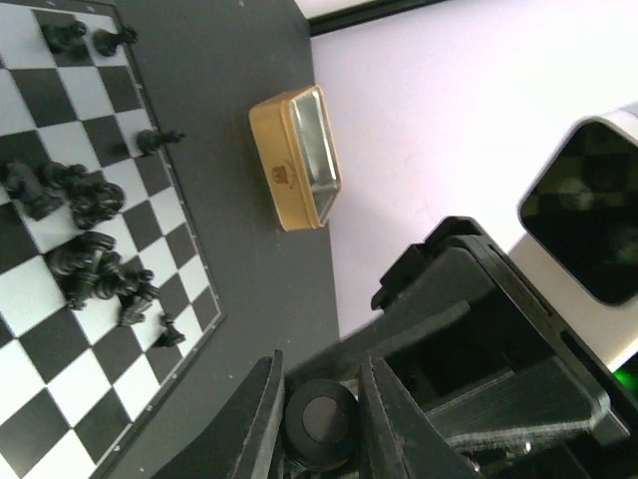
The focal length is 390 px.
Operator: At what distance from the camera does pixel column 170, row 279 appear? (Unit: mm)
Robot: 311 millimeters
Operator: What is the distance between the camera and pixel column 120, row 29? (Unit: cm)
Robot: 28.4 centimeters
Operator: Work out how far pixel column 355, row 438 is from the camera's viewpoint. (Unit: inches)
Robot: 3.2 inches
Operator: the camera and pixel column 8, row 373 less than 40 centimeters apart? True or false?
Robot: true
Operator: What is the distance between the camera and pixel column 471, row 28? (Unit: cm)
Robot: 78.0 centimeters
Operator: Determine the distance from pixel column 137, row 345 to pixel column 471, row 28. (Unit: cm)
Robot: 83.5 centimeters
